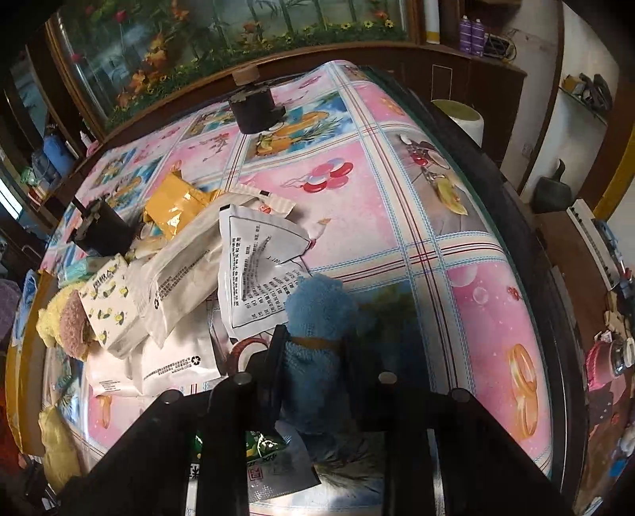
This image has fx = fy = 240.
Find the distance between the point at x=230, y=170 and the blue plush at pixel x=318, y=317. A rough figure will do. 21 cm.
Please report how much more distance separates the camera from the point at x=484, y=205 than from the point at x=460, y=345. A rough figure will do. 5 cm.
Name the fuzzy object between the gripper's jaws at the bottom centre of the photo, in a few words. A blue plush toy
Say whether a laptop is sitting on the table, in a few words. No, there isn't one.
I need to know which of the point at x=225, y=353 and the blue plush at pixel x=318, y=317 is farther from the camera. The point at x=225, y=353.
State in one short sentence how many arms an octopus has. An octopus has eight arms.
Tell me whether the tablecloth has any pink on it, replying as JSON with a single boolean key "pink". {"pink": true}
